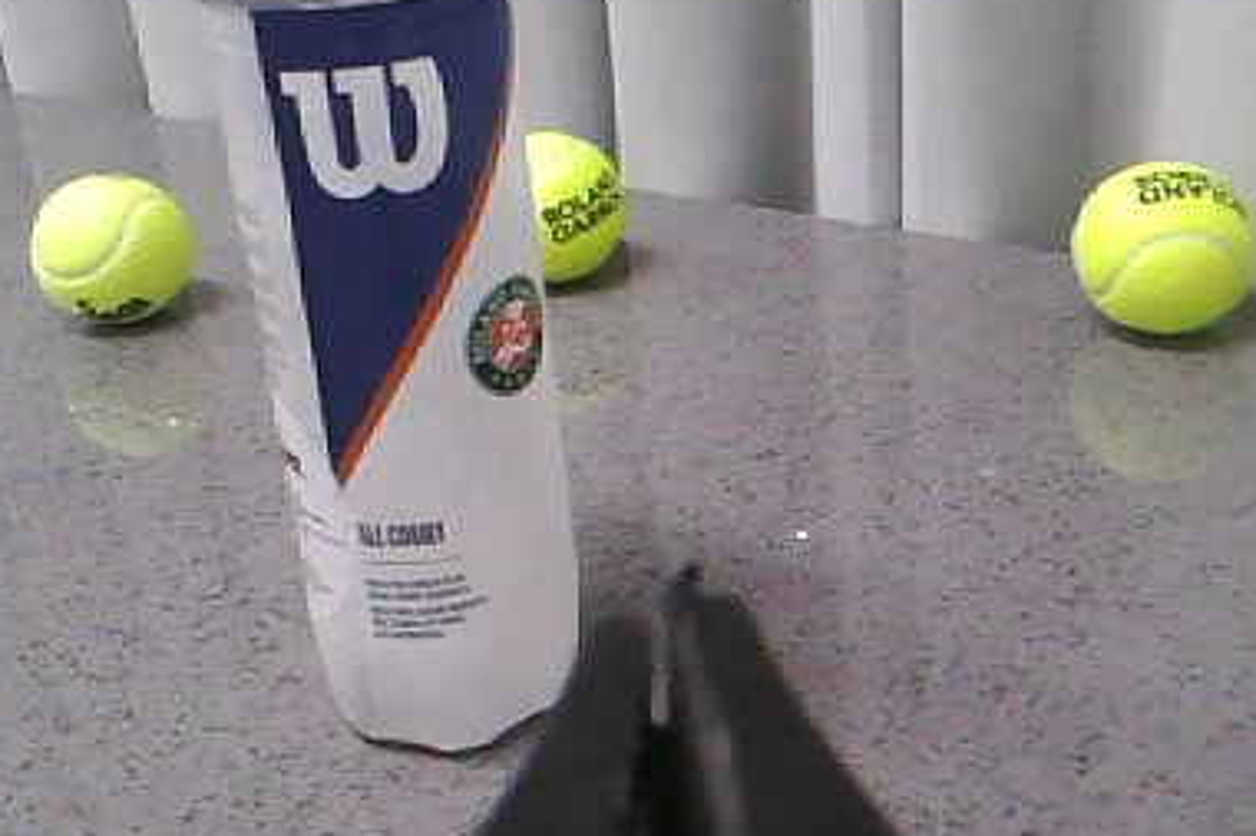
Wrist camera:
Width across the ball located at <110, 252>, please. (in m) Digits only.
0.066
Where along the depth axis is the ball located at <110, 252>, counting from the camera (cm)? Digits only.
68.4
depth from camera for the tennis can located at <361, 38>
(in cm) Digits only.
34.3
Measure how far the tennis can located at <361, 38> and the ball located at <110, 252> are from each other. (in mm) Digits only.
380
